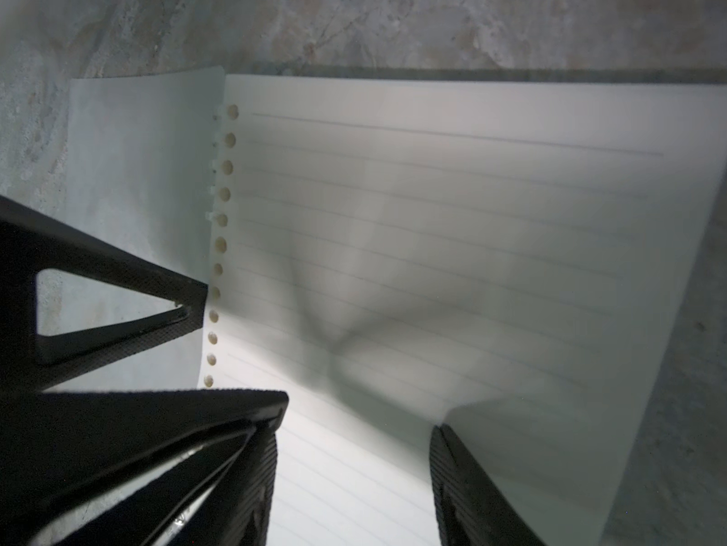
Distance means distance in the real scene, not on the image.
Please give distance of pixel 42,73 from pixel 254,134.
0.191 m
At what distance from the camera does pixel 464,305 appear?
0.101 m
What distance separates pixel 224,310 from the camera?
0.141 m
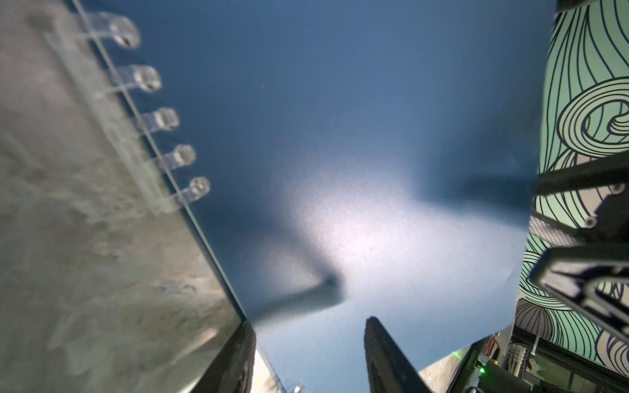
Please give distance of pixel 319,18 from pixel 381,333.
0.100 m
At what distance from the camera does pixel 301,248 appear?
0.098 m
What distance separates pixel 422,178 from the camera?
0.100 m
